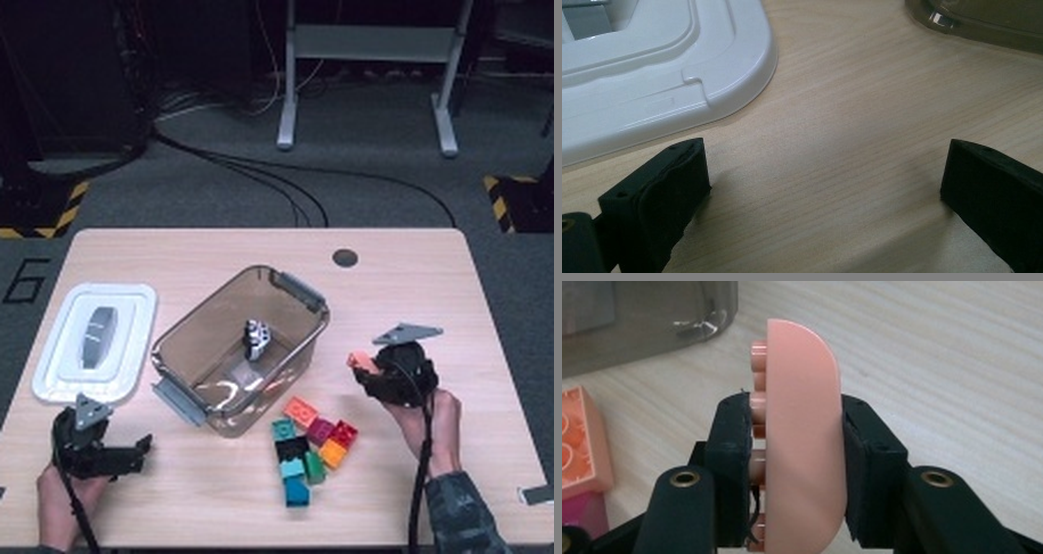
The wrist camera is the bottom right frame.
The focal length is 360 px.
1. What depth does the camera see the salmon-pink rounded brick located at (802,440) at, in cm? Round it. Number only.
9
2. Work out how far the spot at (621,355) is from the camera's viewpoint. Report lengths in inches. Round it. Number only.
7
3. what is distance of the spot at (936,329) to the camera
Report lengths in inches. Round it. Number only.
8
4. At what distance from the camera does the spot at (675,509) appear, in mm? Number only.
60
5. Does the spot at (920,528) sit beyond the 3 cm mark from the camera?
yes
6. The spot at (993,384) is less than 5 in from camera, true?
no
